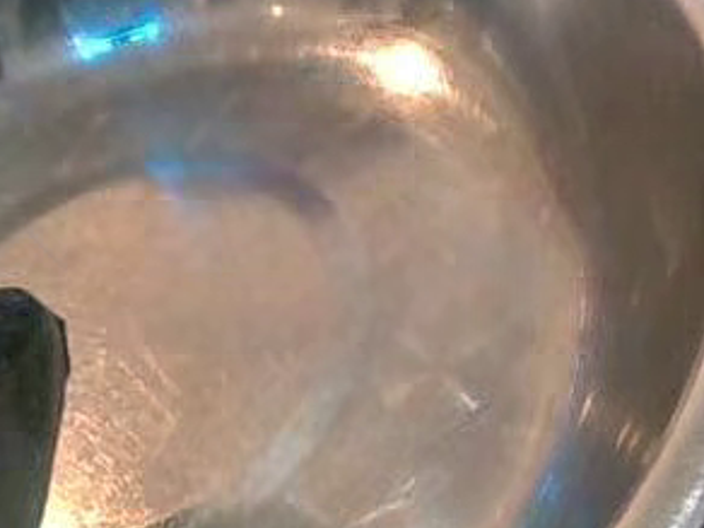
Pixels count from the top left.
Judging by depth only, is point column 321, row 420 nearer to the viewer than point column 27, row 30?
=> Yes.
Tell me the distance between the camera and point column 394, row 235. Report lengths in centimeters.
=> 14.4 cm.
I need the actual distance from point column 386, row 321 to point column 235, row 370, not the on-screen one. Report lengths in centimeters.
=> 2.2 cm.
Are the camera and point column 386, row 321 less than 6 cm apart?
=> No.
quick q: point column 259, row 300 under 30 cm from the cam?
=> Yes.
